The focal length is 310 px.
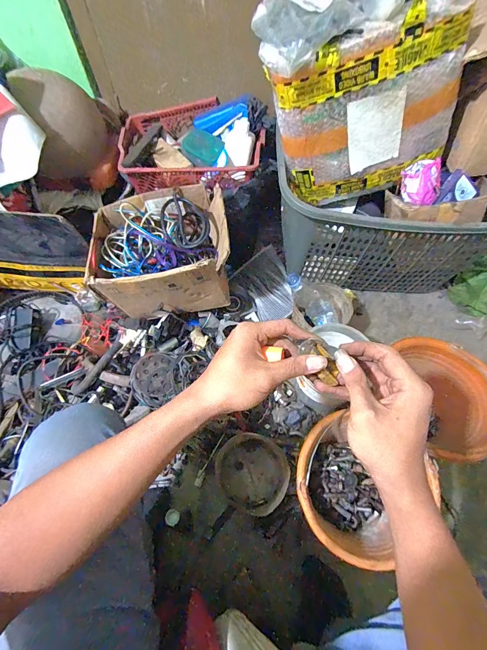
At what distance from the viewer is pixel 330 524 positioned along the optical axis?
1.994 feet

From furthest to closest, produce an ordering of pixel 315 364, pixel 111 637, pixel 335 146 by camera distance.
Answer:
pixel 335 146 → pixel 111 637 → pixel 315 364

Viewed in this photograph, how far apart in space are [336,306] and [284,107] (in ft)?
1.53

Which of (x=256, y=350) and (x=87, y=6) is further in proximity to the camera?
(x=87, y=6)

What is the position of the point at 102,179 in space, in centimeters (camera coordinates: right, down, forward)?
(-36.0, -37.2, 78.9)

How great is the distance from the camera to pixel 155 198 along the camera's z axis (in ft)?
2.41

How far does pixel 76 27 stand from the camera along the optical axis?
0.70 metres

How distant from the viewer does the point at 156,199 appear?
0.74m

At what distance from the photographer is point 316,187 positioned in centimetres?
71.3

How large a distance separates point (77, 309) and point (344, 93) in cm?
82.4

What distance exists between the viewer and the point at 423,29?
464 mm

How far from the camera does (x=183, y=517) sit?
0.67 meters

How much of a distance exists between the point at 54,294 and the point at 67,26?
64.2 centimetres

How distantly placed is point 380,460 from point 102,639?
38.4 centimetres

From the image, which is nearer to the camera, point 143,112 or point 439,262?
point 439,262

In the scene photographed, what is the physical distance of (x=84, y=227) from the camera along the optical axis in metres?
0.85

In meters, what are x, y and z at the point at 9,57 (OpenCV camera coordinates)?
(-0.539, -0.616, 0.713)

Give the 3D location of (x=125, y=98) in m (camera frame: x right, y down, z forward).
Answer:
(-0.316, -0.604, 0.826)

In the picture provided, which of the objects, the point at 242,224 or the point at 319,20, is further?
the point at 242,224

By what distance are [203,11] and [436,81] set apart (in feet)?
1.68

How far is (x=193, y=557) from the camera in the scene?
0.64 m

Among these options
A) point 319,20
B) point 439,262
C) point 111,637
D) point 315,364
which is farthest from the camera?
point 439,262

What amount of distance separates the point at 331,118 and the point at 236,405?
0.56m
